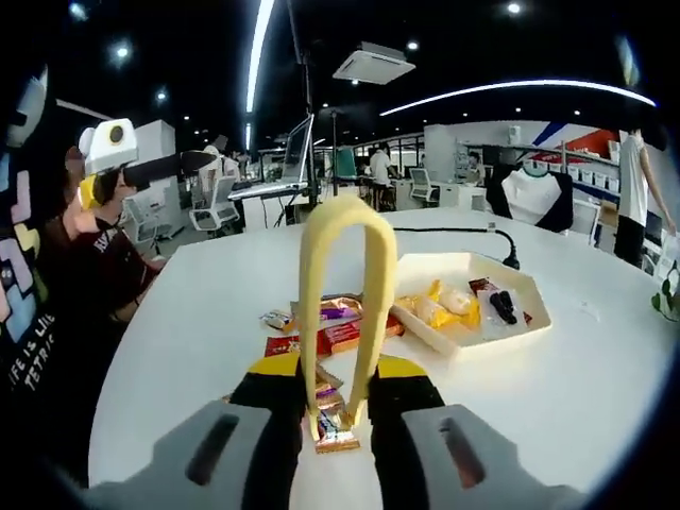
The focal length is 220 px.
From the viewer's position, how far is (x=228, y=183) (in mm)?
2230

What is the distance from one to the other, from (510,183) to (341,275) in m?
1.002

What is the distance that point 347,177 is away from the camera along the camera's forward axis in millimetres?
1831

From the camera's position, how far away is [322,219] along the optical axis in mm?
51

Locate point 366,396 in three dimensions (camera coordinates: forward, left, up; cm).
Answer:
(8.3, -1.3, -6.2)

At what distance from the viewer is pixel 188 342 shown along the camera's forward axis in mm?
185

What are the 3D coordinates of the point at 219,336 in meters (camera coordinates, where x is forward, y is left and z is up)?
(0.201, 0.124, -0.087)

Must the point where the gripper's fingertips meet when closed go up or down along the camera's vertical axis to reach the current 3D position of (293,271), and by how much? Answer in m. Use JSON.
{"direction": "up", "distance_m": 0.027}

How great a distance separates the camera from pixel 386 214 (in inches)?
30.45

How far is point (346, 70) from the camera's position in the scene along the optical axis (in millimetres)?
2424

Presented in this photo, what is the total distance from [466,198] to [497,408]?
11.679 ft

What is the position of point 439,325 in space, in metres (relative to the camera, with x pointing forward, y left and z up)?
(0.183, -0.094, -0.066)

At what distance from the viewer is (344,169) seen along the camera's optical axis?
71.44 inches

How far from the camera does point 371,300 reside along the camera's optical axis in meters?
0.067

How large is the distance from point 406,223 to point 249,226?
166.2cm

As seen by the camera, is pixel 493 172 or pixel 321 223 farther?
pixel 493 172

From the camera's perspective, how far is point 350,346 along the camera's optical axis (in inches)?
7.30

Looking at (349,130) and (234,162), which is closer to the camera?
(349,130)

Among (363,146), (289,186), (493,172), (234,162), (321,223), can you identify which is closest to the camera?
(321,223)

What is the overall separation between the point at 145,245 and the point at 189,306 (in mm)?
2823

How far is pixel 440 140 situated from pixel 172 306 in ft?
20.074

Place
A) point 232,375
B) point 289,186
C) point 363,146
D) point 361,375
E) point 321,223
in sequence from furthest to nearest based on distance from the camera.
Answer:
point 363,146, point 289,186, point 232,375, point 361,375, point 321,223

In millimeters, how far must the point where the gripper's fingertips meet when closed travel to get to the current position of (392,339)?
85

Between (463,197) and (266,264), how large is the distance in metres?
3.373

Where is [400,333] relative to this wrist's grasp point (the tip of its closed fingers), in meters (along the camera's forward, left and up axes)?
(0.071, -0.049, -0.020)

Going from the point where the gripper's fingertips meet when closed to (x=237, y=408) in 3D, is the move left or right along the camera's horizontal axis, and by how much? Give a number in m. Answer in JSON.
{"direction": "left", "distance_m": 0.043}
